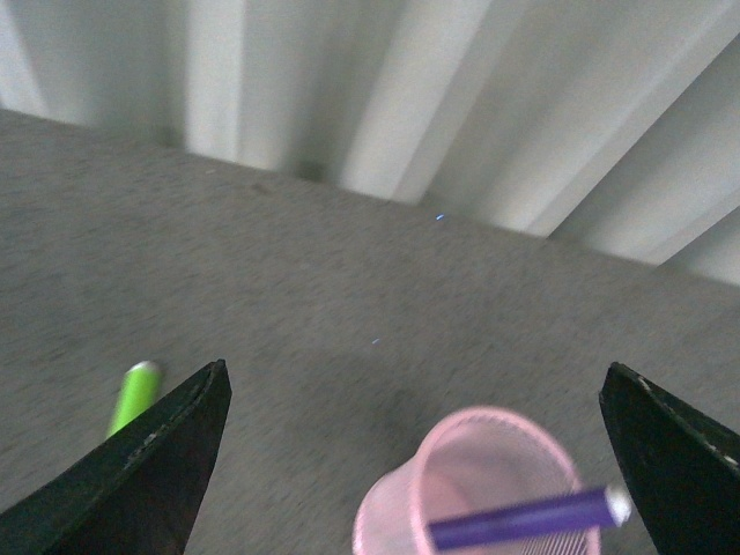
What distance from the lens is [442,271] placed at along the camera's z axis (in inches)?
16.43

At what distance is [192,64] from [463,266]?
28.1 cm

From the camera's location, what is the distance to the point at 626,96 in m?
0.358

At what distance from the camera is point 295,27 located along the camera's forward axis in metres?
0.323

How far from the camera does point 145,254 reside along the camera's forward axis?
327 mm

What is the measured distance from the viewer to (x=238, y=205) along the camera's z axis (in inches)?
15.09

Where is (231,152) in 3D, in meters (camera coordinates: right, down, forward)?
(-0.120, -0.115, 0.400)

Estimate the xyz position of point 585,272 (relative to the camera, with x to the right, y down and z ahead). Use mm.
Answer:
(230, -13, 490)

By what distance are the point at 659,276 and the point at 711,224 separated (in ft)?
0.246

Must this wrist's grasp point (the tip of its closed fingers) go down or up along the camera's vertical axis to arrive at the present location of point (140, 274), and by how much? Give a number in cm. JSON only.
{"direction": "up", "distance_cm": 2.8}

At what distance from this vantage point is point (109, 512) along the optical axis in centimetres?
6.1

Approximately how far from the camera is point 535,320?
16.48 inches

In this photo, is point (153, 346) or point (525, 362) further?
point (525, 362)

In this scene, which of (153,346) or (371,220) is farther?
(371,220)

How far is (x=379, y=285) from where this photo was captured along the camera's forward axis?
382 mm

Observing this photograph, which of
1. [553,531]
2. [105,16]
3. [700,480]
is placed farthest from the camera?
[105,16]

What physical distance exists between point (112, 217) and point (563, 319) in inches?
15.47

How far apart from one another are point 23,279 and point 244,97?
19.7 cm

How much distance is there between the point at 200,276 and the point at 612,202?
43.2 centimetres

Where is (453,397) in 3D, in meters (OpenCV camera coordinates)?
(0.062, 0.083, 0.340)

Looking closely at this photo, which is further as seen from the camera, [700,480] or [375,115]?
[375,115]

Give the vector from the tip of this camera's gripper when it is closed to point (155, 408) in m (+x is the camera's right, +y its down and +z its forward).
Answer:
(-0.047, 0.001, -0.021)

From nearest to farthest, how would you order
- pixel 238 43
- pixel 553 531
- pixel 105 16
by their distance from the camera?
1. pixel 553 531
2. pixel 238 43
3. pixel 105 16

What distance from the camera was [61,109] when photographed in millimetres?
368

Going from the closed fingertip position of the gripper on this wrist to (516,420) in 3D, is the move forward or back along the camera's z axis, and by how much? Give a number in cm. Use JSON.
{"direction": "forward", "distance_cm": 11.7}

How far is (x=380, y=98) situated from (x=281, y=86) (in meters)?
0.080

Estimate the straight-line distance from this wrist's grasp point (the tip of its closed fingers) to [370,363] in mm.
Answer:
235
